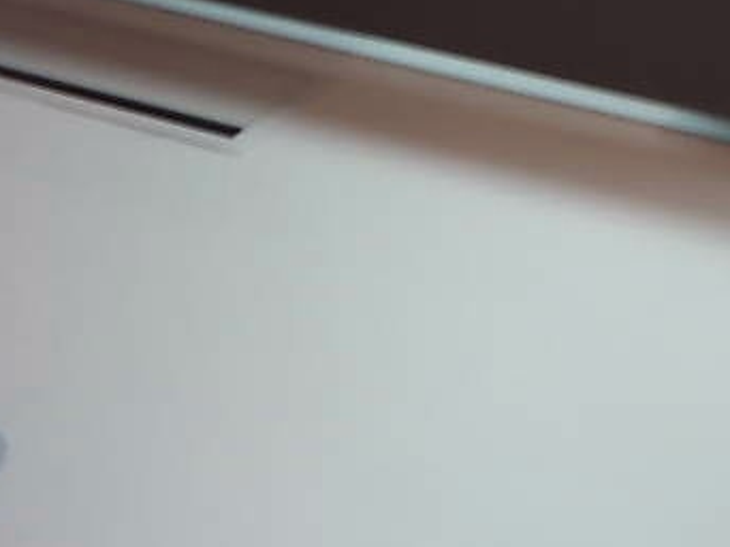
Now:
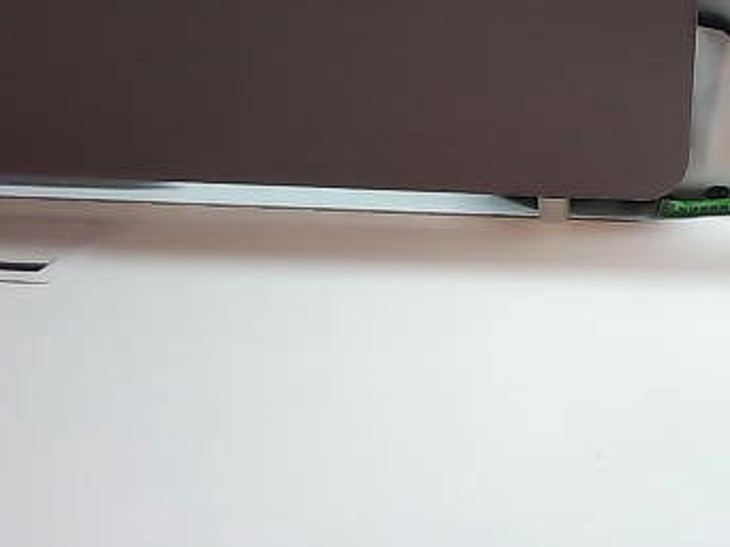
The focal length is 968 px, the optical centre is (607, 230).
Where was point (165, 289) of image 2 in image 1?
[352, 186]
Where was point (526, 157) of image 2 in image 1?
out of view
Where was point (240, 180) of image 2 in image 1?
[447, 53]
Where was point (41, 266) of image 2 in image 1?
[237, 130]
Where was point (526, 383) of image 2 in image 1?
[710, 413]
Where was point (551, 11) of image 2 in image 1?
out of view
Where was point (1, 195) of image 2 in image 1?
[215, 21]
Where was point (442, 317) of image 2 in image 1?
[632, 287]
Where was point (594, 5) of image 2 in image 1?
out of view
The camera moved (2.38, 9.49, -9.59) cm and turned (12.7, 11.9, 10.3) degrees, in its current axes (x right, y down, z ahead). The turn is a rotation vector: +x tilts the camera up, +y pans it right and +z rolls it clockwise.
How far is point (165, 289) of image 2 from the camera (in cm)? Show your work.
In image 1: (352, 186)
Lens distortion: small
Corrected for the turn = (352, 186) rotated by (-12.7, -11.9, -10.3) degrees = (129, 479)
Shift in y = 479 - 289 = 190 px
Pixels from centre = 479 - 230 = 249 px
Depth = (focal length * move down - pixels from centre * move ahead) / shift = (968 * 9.49 - 249 * (-9.59)) / 190 = (9186.32 - (-2387.91)) / 190 = 11574.23 / 190 = 60.9 cm
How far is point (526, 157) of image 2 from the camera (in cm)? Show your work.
In image 1: out of view, so can't triangulate
Depth by eye ≈ 71.2 cm
